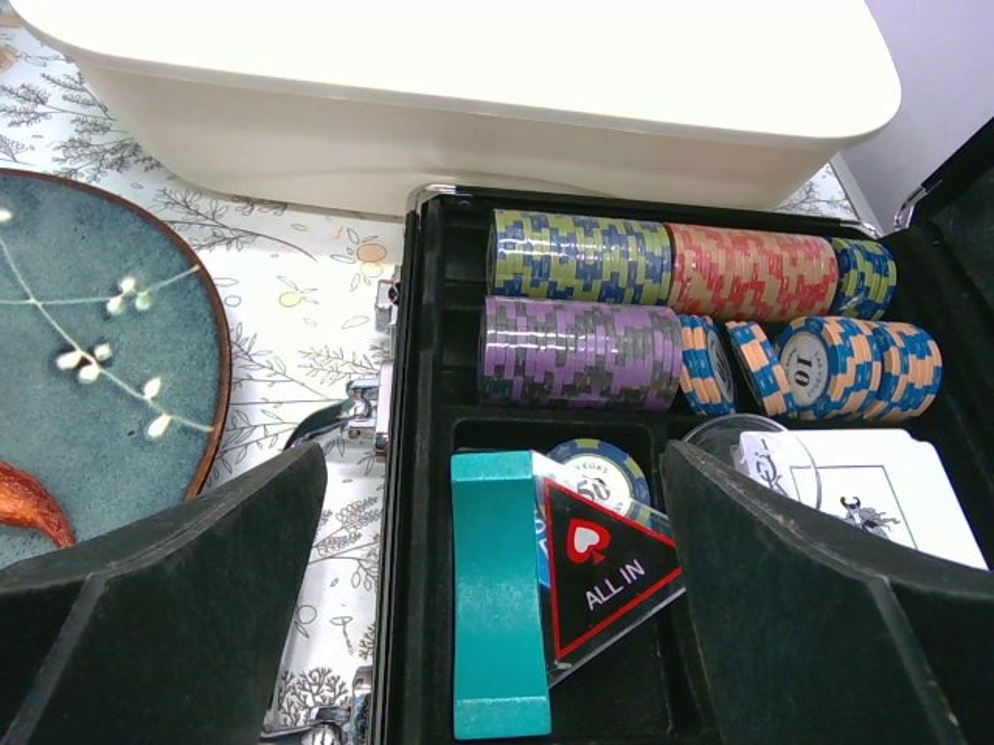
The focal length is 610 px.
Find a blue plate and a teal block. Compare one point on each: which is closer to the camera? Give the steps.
Blue plate: at (115, 357), depth ≈ 21.2 cm
Teal block: at (502, 686), depth ≈ 15.6 cm
Comparison: 15.6 < 21.2
Closer: teal block
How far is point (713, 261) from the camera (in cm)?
23.0
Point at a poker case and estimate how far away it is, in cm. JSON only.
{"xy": [646, 691], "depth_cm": 18.1}
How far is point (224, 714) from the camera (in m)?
0.096
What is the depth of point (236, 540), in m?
0.100
